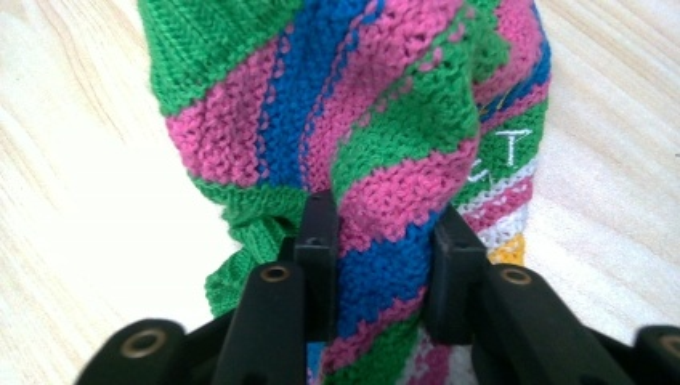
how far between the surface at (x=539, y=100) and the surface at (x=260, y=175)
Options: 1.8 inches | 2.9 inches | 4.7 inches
2.9 inches
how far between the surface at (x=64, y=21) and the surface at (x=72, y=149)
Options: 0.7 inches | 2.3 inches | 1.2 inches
2.3 inches
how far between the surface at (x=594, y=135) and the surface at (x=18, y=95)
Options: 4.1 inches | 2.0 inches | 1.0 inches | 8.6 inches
8.6 inches
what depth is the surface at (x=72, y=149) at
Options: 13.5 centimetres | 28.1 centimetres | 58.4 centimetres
13.5 centimetres
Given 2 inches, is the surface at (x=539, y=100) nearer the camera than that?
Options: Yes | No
No
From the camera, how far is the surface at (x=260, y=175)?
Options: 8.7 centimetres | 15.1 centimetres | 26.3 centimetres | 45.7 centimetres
8.7 centimetres
